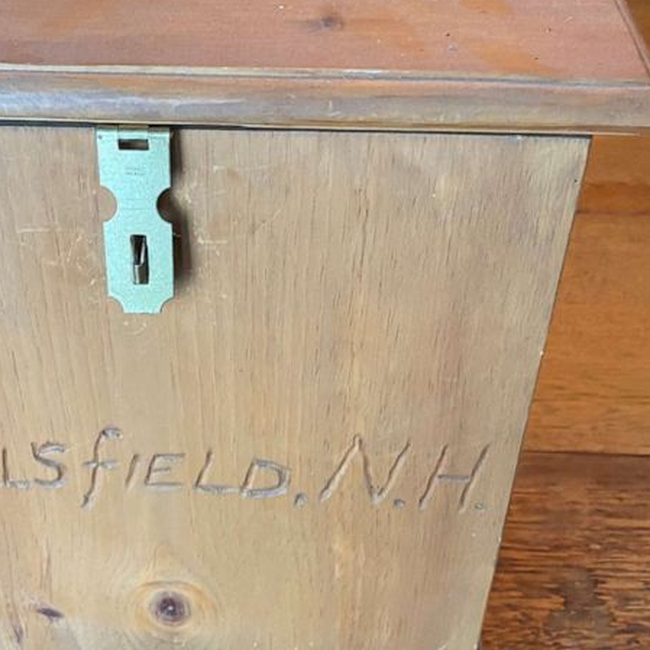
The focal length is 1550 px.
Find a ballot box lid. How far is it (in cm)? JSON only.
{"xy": [184, 5], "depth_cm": 70.0}
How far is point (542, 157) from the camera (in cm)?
66.2
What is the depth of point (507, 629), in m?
0.940
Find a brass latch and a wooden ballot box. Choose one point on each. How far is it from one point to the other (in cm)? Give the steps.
Brass latch: pixel (136, 216), depth ≈ 67.9 cm
Wooden ballot box: pixel (171, 288), depth ≈ 70.1 cm
Difference in the image plane ≈ 3.4 cm
Depth difference = 70.1 − 67.9 = 2.2 cm
Total distance = √(difference in the image plane² + depth difference²) = √(3.4² + 2.2²) = 4.0 cm
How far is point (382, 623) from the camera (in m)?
0.819
